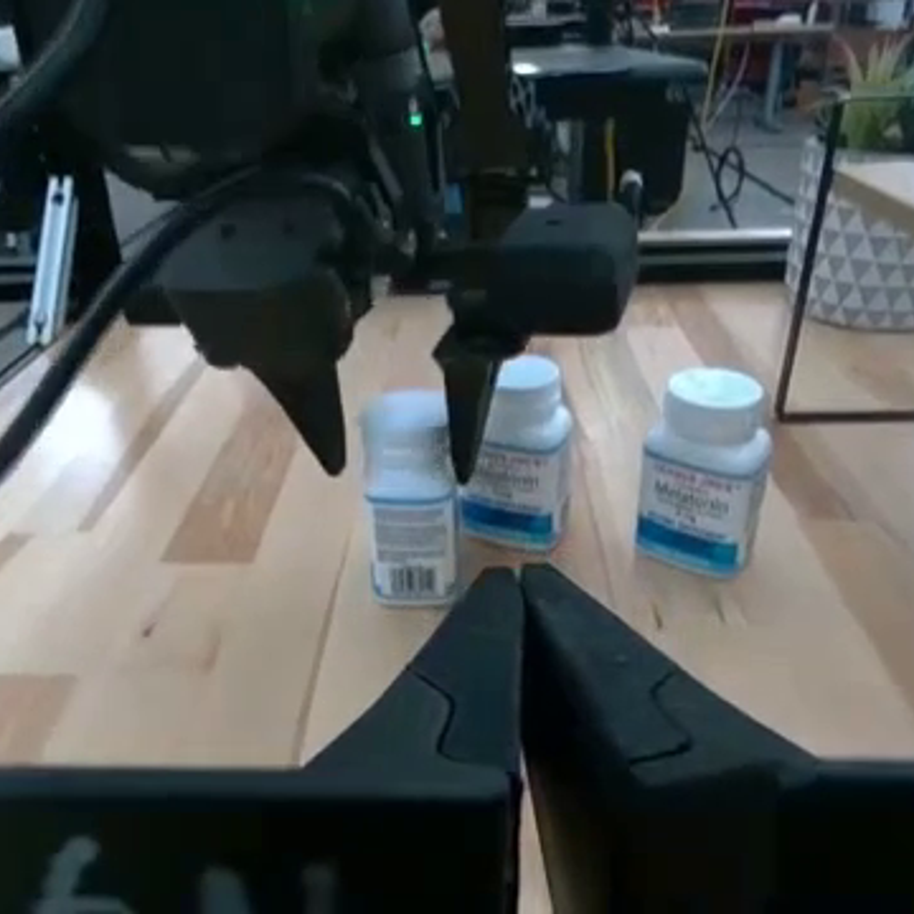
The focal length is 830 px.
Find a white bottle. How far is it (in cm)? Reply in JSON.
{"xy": [709, 448], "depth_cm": 34.0}
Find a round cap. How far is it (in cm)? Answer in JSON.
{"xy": [714, 394], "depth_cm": 34.0}
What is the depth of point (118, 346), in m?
0.637
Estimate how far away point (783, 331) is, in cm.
62.3
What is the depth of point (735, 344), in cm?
60.5
